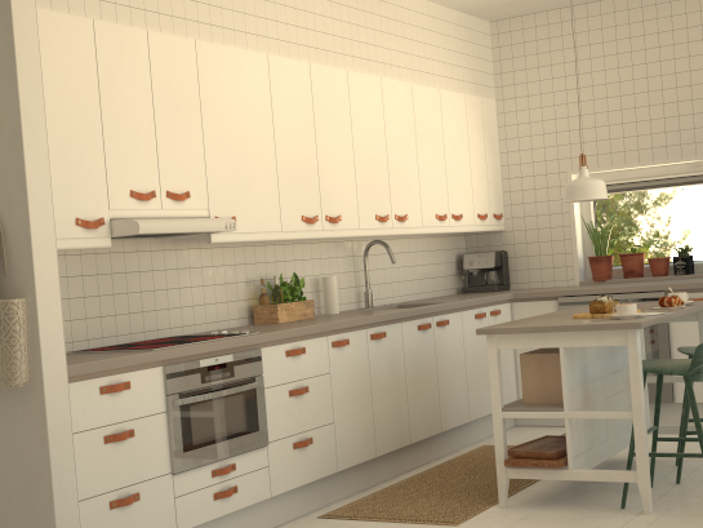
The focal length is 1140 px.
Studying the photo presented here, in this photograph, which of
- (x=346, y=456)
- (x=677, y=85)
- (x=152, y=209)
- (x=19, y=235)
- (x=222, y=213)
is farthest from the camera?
(x=677, y=85)

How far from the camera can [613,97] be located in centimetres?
801

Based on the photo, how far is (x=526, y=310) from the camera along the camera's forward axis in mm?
7801

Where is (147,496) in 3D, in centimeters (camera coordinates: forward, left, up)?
(454, 82, -93)

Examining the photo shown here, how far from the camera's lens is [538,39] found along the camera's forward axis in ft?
27.1

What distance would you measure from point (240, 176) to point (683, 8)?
12.2 ft

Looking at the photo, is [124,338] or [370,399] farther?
[370,399]

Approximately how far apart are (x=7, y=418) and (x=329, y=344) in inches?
79.9

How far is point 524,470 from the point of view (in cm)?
540

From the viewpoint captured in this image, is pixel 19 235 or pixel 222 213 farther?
pixel 222 213

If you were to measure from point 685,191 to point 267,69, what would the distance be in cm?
347

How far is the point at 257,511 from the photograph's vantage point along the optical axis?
526 centimetres

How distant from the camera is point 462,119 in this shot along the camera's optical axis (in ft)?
26.0

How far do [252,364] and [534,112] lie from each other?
390 cm

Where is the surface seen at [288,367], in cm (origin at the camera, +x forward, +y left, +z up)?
(547, 30, -49)

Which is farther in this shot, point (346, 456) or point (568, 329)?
point (346, 456)

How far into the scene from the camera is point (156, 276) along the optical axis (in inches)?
218

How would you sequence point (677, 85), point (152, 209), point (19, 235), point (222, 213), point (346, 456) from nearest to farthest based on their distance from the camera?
point (19, 235)
point (152, 209)
point (222, 213)
point (346, 456)
point (677, 85)

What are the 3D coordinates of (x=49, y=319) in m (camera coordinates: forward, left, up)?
(4.08, 1.08, -0.20)

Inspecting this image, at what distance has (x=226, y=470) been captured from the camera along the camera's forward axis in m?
4.96

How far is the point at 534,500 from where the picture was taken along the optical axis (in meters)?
5.57

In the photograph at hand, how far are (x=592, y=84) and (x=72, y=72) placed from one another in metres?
4.46

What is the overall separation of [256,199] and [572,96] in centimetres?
329
